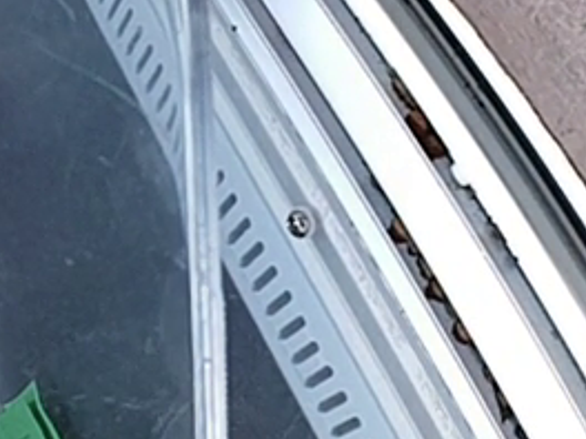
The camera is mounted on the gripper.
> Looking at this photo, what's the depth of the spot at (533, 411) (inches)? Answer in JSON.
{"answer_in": 8.7}
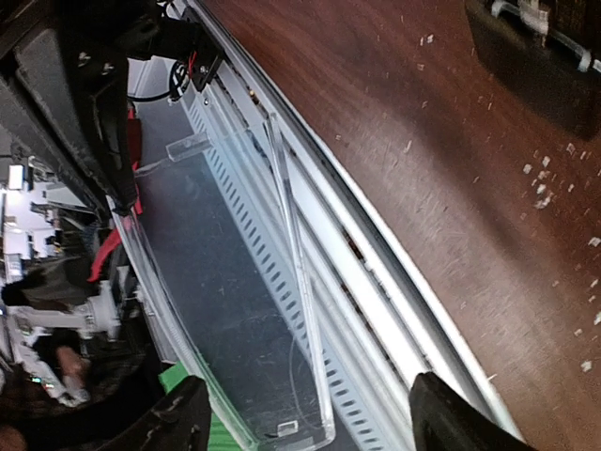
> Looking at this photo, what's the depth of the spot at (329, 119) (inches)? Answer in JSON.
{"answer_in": 10.4}
